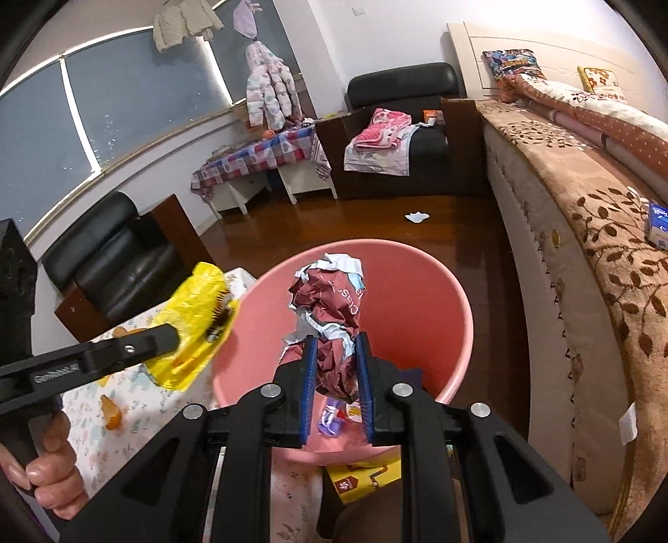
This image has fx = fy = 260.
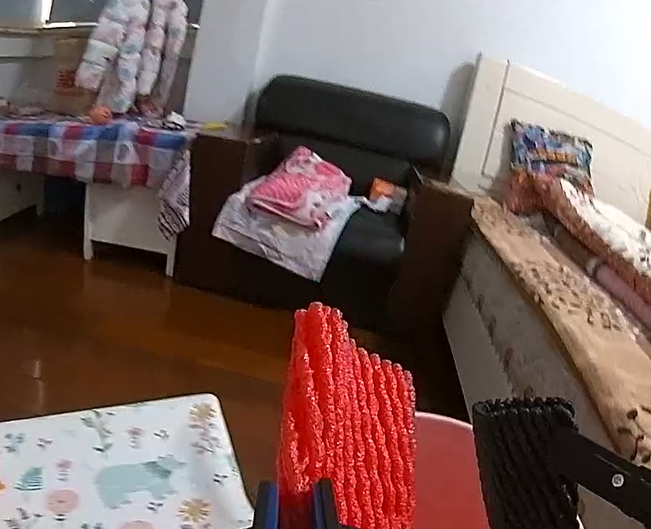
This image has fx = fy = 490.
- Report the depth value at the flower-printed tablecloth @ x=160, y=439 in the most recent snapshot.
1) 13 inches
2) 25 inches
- 1)
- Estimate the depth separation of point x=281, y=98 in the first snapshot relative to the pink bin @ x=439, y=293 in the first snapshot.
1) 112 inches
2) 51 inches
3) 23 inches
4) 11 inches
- 2)
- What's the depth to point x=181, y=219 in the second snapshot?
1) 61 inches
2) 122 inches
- 1)
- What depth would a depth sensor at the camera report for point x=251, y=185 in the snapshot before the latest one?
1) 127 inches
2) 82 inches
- 2)
